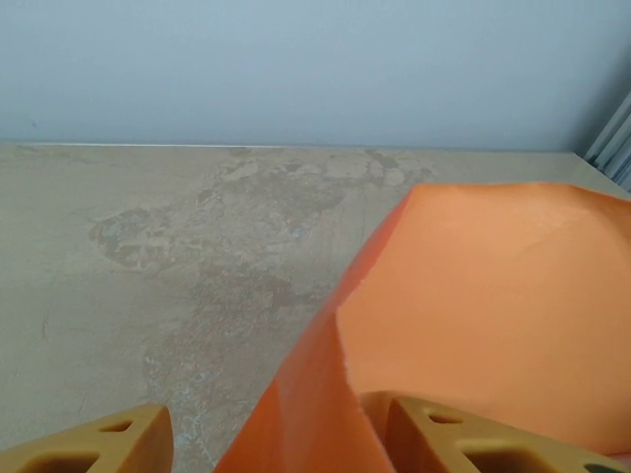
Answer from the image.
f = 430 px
To line up with the orange paper seen at (482, 304), the gripper must shift right.
The up/down move of the end effector in its own frame that lines it up with the orange paper seen at (482, 304) is one inch up.
